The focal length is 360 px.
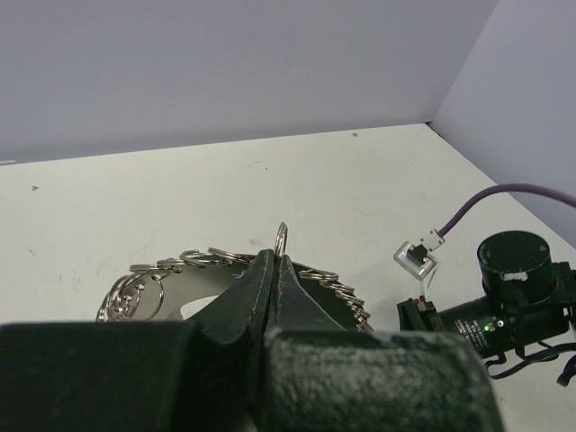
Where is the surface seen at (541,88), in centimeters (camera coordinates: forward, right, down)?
(75.1, 54.8, -28.2)

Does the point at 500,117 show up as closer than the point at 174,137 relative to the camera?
No

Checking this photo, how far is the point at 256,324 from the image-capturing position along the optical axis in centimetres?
7.8

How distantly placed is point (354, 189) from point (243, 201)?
0.22m

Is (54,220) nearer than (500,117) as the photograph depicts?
Yes

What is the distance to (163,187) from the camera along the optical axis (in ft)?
1.91

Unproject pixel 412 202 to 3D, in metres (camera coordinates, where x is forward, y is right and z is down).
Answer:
(0.697, 0.249, -0.035)

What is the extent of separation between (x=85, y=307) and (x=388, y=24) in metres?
0.71

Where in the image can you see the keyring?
(216, 258)

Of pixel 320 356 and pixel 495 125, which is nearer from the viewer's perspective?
pixel 320 356

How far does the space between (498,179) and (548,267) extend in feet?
2.14

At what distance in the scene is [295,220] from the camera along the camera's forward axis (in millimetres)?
591

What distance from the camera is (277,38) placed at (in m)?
0.61

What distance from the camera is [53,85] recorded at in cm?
51.0

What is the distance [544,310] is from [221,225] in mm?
414

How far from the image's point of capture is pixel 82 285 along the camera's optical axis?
43.7 cm

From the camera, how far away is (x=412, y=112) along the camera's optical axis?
0.93m

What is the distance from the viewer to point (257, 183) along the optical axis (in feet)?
2.09
